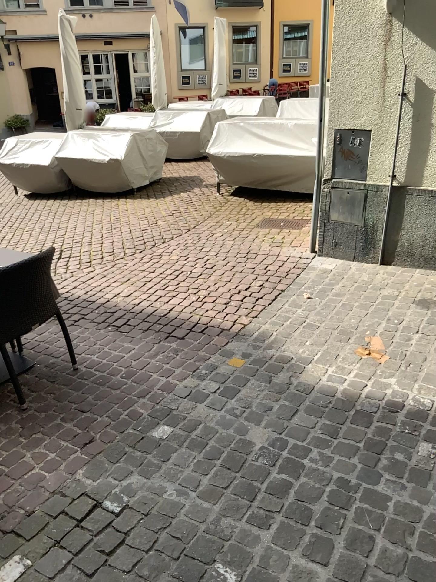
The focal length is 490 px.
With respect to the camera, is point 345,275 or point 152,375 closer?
point 152,375

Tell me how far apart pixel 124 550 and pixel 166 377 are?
3.87 ft

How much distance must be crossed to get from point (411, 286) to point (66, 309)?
106 inches

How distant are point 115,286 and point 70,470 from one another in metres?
2.19

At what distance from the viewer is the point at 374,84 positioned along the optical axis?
363 cm

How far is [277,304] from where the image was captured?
12.0 ft

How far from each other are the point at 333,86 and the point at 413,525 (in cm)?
315

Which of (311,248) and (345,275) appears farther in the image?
(311,248)

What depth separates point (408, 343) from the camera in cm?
299

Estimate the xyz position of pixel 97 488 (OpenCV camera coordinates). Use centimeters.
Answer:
(-51, 87, 206)

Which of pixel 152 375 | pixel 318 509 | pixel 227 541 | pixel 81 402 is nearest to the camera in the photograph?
pixel 227 541

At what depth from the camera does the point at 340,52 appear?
368 centimetres

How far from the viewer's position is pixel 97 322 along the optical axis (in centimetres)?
359

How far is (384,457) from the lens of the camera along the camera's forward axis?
7.04 ft

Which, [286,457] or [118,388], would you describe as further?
[118,388]

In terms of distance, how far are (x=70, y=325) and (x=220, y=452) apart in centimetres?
179

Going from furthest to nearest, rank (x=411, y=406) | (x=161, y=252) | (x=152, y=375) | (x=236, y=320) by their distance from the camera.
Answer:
(x=161, y=252), (x=236, y=320), (x=152, y=375), (x=411, y=406)

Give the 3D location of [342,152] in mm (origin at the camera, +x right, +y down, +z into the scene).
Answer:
(1020, -1071, 3930)

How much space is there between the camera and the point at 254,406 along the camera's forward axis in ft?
8.34

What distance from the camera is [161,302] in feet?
12.6

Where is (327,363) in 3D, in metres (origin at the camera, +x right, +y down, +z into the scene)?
(0.65, 0.47, 2.88)

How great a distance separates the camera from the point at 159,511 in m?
1.93

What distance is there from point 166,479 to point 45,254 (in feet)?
4.53
